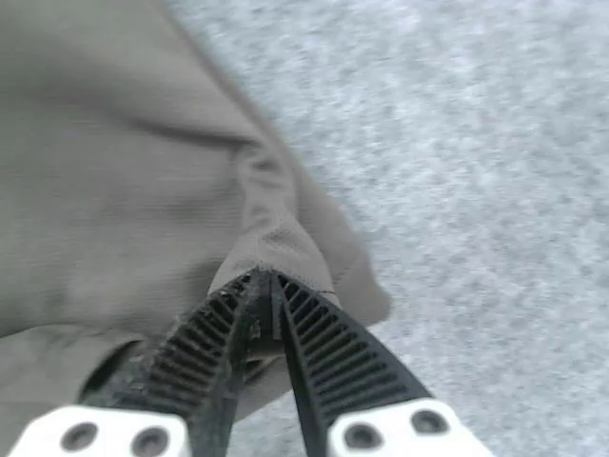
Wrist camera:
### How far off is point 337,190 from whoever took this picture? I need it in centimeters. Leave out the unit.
16.5

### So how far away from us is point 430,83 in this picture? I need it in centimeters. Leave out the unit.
15.7

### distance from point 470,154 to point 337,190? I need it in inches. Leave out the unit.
2.1

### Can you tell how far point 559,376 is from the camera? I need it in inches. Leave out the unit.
8.0

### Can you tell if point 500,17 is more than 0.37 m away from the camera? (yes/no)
No.

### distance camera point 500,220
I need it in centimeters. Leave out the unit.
17.6

